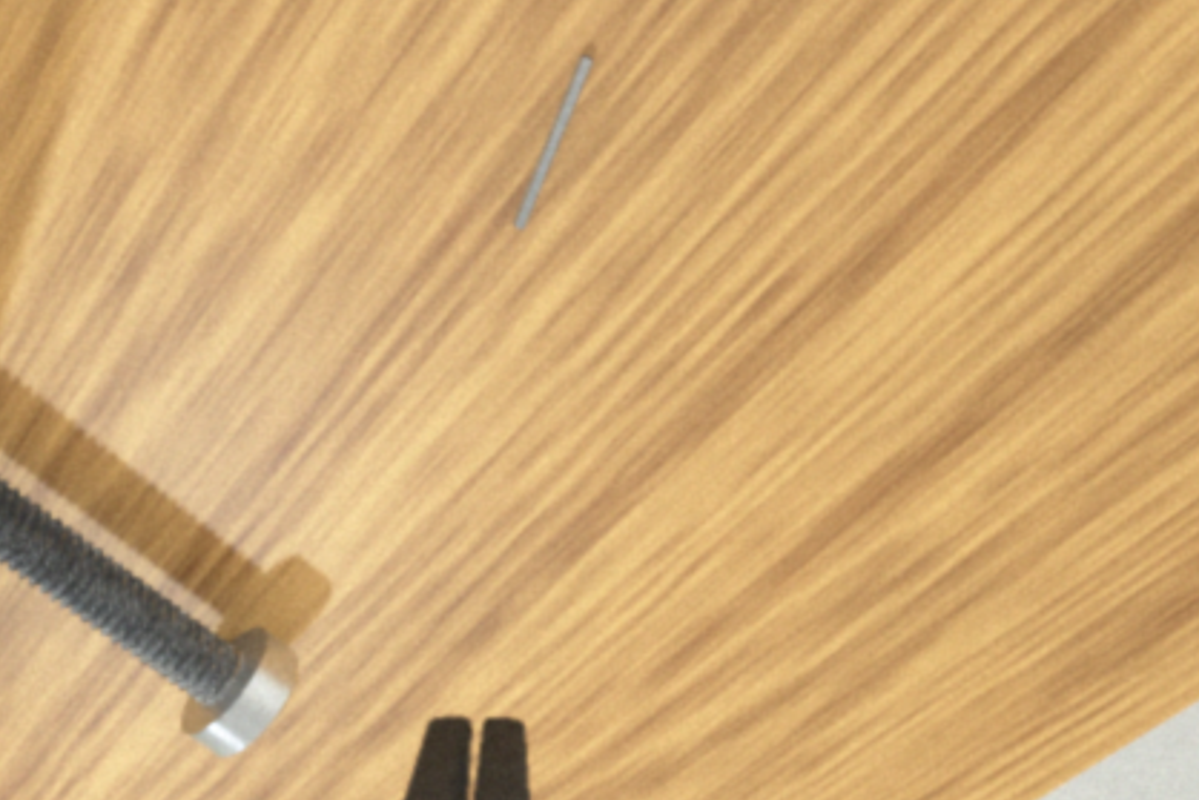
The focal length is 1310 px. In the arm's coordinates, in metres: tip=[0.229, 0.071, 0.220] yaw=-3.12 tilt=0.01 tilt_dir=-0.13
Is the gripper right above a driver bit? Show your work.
Driver bit: pixel (552, 141)
Spot straight below the gripper: (538, 91)
Error right in the picture ≈ 0.003 m
Error up in the picture ≈ -0.010 m
Picture right, in the arm's axes = (cos(yaw), sin(yaw)) = (cos(-3.12), sin(-3.12)) = (-1.000, -0.022)
Picture up, in the arm's axes = (-sin(yaw), cos(yaw)) = (0.022, -1.000)
Move = error right × picture right + error up × picture up = 0.003 × (-1.000, -0.022) + (-0.010) × (0.022, -1.000) = (-0.003, 0.010) m
New position = tip + move = (0.229, 0.071) + (-0.003, 0.010) = (0.226, 0.081) m
Distance to move = √((-0.003)² + 0.010²) = 0.010 m
Lined up (within 0.02 m)? 0.010 < 0.02, so yes
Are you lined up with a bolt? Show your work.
Bolt: pixel (113, 600)
Spot straight below the gripper: (538, 91)
Error right in the picture ≈ -0.118 m
Error up in the picture ≈ -0.131 m
Picture right, in the arm's axes = (cos(yaw), sin(yaw)) = (cos(-3.12), sin(-3.12)) = (-1.000, -0.022)
Picture up, in the arm's axes = (-sin(yaw), cos(yaw)) = (0.022, -1.000)
Move = error right × picture right + error up × picture up = -0.118 × (-1.000, -0.022) + (-0.131) × (0.022, -1.000) = (0.115, 0.134) m
New position = tip + move = (0.229, 0.071) + (0.115, 0.134) = (0.344, 0.205) m
Distance to move = √(0.115² + 0.134²) = 0.177 m
Lined up (within 0.02 m)? 0.177 ≥ 0.02, so no
